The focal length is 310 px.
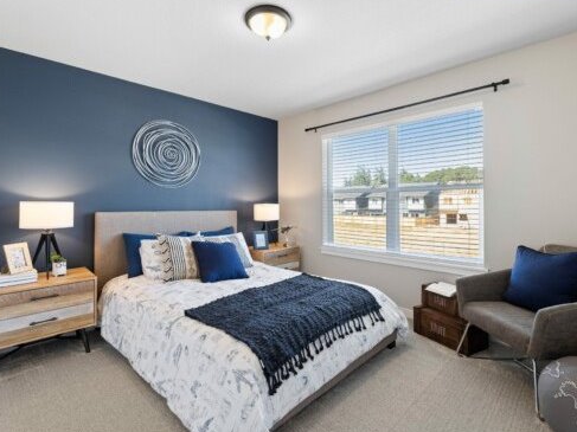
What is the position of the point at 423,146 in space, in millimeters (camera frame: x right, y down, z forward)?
(1389, -720, 3195)

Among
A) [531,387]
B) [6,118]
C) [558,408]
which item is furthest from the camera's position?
[6,118]

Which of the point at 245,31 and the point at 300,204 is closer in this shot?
the point at 245,31

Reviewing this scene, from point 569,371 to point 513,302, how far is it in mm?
796

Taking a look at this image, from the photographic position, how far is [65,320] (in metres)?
2.43

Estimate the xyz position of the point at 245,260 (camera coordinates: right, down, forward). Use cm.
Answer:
(-43, 46, 321)

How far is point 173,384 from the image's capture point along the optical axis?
182cm

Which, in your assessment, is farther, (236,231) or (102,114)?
(236,231)

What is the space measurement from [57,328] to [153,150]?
1863 mm

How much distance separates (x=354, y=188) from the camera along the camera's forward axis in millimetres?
3826

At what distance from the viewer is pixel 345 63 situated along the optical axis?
2796 millimetres

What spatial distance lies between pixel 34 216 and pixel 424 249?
343cm

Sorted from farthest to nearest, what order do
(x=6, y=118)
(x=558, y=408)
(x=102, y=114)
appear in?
(x=102, y=114)
(x=6, y=118)
(x=558, y=408)

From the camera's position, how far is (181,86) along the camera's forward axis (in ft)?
11.0

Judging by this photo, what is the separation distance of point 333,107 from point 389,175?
1.15m

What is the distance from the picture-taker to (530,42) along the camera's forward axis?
7.96ft

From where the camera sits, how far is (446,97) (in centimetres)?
293

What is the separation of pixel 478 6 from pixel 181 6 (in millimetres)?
1905

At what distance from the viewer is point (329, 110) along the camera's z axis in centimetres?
395

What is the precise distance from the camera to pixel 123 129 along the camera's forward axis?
3.18m

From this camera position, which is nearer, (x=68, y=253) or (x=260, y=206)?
(x=68, y=253)

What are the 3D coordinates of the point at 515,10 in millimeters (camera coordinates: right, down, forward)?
(1491, -1351, 2017)

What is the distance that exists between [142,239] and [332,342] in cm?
202
